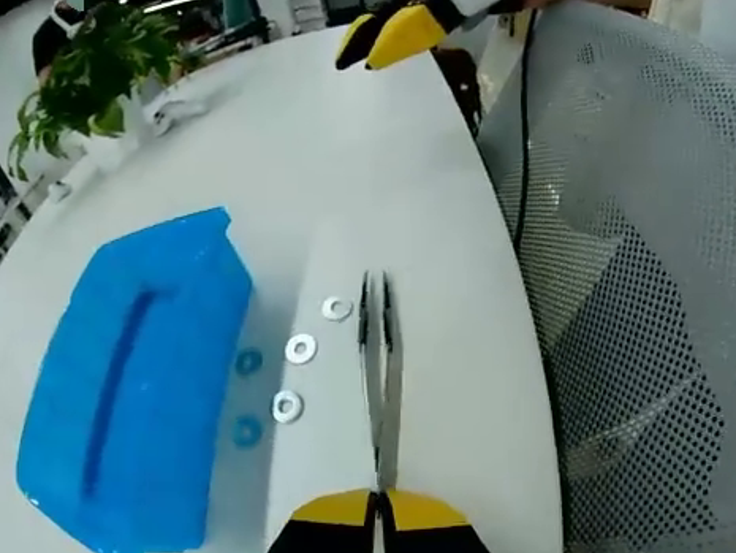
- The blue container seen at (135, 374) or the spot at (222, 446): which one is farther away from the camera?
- the blue container seen at (135, 374)
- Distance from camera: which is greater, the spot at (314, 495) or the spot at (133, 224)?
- the spot at (133, 224)
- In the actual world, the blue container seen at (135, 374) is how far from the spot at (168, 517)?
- 0.109 m
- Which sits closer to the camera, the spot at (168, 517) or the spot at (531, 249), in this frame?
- the spot at (168, 517)
